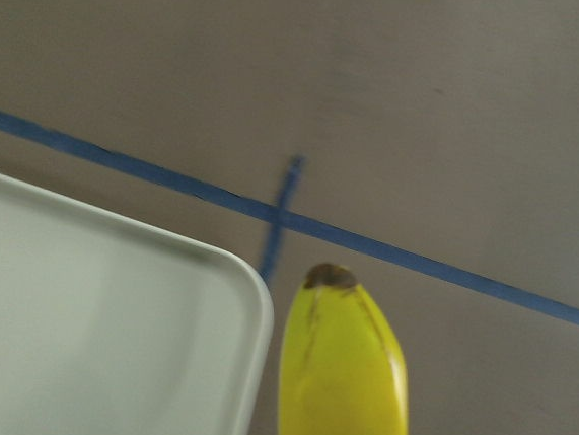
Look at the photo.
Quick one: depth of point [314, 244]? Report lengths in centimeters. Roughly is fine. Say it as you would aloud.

Twenty-eight centimetres.

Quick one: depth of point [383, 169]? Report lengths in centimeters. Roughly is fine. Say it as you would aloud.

Twenty-nine centimetres.

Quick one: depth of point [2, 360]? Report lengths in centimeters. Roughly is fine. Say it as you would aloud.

Twenty-five centimetres.

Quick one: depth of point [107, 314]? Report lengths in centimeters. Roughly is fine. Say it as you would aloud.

Twenty-six centimetres.

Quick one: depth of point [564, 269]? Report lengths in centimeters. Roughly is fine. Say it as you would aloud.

Thirty centimetres.

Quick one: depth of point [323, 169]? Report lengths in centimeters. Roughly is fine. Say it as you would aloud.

Twenty-nine centimetres.

